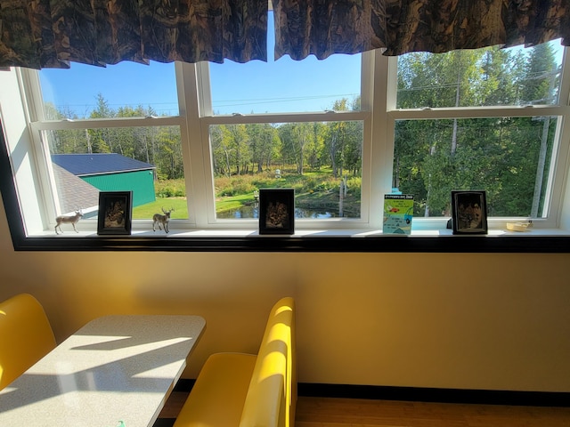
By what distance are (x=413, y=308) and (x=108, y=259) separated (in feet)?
5.17

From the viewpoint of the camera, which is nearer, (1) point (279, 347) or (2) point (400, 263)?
(1) point (279, 347)

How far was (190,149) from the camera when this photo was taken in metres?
1.43

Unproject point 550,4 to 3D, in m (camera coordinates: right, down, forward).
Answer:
(1.01, -0.80, 1.05)

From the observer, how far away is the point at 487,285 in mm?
1333

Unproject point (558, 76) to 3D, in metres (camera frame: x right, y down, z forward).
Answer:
(1.28, -0.64, 1.29)

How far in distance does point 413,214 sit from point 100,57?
1.64 m

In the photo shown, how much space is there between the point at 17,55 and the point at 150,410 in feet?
4.94

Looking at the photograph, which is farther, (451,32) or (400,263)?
(400,263)

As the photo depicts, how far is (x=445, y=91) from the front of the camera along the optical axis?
133 centimetres

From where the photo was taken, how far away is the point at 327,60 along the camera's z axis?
52.1 inches

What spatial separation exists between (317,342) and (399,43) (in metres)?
1.43

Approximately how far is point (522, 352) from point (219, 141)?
1877 millimetres

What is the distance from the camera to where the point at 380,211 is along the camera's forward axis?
1.44 meters

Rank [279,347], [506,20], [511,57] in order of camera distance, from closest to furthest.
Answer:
[279,347] → [506,20] → [511,57]

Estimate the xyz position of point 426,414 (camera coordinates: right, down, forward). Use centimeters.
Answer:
(72, 102, 141)

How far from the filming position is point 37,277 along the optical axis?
4.87 ft

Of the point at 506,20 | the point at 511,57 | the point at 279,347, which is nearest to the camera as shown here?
the point at 279,347

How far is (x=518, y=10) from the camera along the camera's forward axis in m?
1.07

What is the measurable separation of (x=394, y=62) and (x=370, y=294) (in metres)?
1.12

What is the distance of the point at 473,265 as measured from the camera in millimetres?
1316

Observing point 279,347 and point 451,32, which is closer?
point 279,347

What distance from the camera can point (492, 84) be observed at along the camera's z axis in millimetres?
1310
